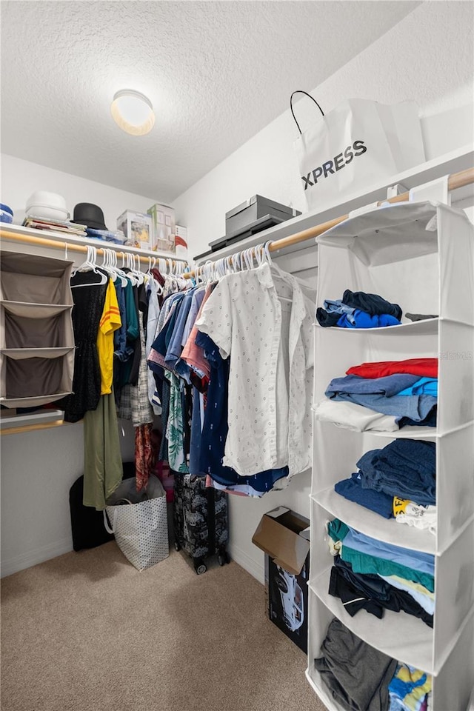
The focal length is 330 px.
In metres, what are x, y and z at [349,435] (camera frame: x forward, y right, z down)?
(1.23, 0.42, 0.30)

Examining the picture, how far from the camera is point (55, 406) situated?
1754mm

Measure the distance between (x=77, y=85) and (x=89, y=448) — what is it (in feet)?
6.02

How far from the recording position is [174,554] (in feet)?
6.98

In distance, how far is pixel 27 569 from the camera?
2.03 m

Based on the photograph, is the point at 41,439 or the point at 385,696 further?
the point at 41,439

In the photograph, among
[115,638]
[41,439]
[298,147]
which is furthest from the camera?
[41,439]

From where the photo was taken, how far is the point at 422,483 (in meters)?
0.91

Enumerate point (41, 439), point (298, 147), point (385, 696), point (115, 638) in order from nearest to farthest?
point (385, 696), point (298, 147), point (115, 638), point (41, 439)

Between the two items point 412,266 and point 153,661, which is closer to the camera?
point 412,266

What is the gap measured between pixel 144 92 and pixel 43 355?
4.51 feet

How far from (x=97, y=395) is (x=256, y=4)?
1.78 metres

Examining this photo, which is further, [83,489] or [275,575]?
[83,489]

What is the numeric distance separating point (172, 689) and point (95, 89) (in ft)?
8.69

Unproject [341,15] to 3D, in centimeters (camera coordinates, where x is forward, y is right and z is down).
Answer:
(128, 40, -132)

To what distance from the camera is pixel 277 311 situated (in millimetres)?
1329

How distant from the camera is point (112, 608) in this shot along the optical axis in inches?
67.2

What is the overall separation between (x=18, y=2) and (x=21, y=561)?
8.94 feet

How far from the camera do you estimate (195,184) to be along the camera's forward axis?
249cm

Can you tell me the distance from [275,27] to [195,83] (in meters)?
0.44

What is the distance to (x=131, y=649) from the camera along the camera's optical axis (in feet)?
4.83

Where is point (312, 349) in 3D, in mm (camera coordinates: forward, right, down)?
(1427, 325, -27)

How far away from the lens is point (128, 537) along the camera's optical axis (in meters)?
2.01
